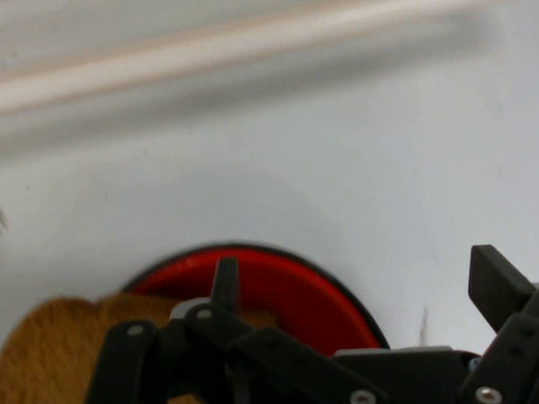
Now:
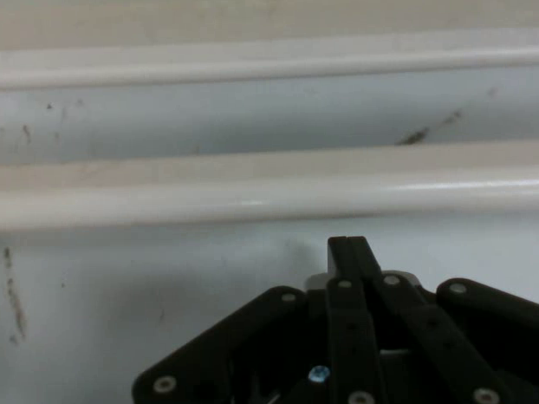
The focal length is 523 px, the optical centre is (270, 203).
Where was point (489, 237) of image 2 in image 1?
[330, 103]
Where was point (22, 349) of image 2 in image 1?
[6, 237]
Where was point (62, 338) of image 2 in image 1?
[35, 224]
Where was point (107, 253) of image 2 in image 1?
[56, 161]
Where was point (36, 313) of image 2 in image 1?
[12, 211]
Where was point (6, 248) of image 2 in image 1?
out of view
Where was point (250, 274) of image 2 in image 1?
[165, 157]
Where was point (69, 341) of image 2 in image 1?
[41, 225]
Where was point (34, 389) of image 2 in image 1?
[21, 261]
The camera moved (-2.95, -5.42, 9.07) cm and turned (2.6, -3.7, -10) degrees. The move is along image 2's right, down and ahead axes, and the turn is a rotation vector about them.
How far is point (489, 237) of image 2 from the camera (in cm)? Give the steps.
Same point in image 1: (330, 103)
Lens distortion: small
With the camera's turn undone = (330, 103) rotated by (-2.6, 3.7, 10) degrees = (378, 141)
Shift in x = 378 − 489 = -111 px
Pixels from centre = 378 − 270 = 108 px
Depth = (focal length × move right − pixels from centre × move ahead) ÷ shift = (523 × (-2.95) − 108 × 9.07) ÷ (-111) = (-1542.85 − 979.56) ÷ (-111) = -2522.41 ÷ (-111) = 22.7 cm
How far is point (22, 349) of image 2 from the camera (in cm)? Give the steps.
Same point in image 1: (6, 237)
Lens distortion: small
With the camera's turn undone = (6, 237) rotated by (-2.6, 3.7, 10) degrees = (43, 217)
Shift in y = 217 − 349 = -132 px
Pixels from centre = 217 − 203 = 14 px
Depth = (focal length × move down − pixels from centre × move ahead) ÷ shift = (523 × (-5.42) − 14 × 9.07) ÷ (-132) = (-2834.66 − 126.98) ÷ (-132) = -2961.64 ÷ (-132) = 22.4 cm
